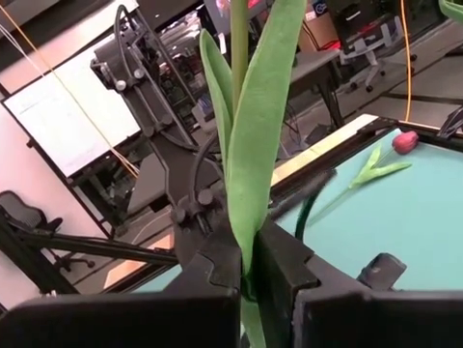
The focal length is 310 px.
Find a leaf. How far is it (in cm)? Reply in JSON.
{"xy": [257, 130], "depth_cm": 9.2}
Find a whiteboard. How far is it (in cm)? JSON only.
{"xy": [41, 105], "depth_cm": 288.6}
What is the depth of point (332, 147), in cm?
69.6
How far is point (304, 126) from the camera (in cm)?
318.5
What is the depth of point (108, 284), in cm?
70.6
